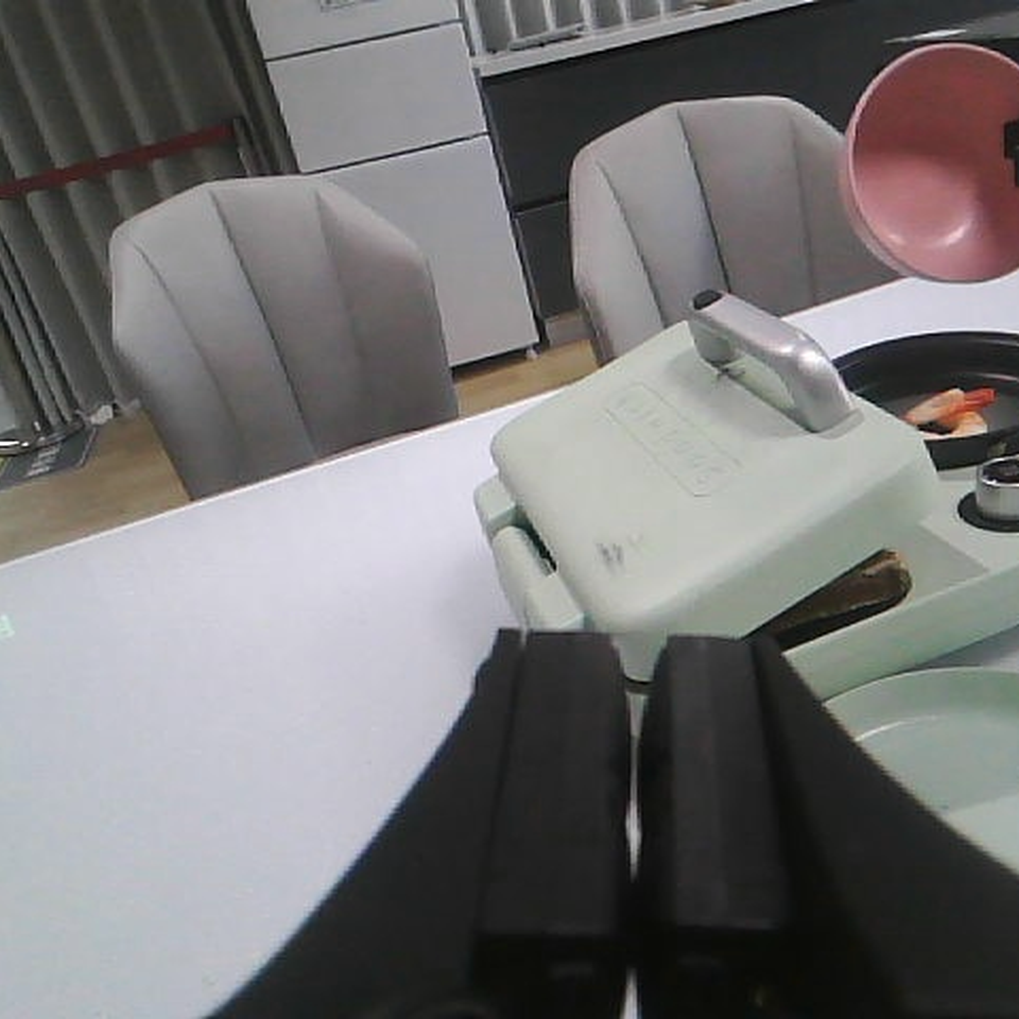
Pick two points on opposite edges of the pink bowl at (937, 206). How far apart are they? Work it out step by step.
Actual size ~ 12.8 cm
Edge pixels: (932, 45), (969, 280)
Size in the image = sqrt((969 - 932)**2 + (280 - 45)**2) = 238 px
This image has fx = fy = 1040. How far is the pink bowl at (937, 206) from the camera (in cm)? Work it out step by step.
Depth = focal length * actual size / size in the image = 1040 * 12.8 / 238 = 55.9 cm
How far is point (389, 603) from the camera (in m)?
0.67
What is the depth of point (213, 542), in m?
0.81
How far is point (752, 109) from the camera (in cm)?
146.8
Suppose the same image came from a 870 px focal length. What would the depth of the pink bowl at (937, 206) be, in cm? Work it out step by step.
Depth = focal length * actual size / size in the image = 870 * 12.8 / 238 = 46.8 cm
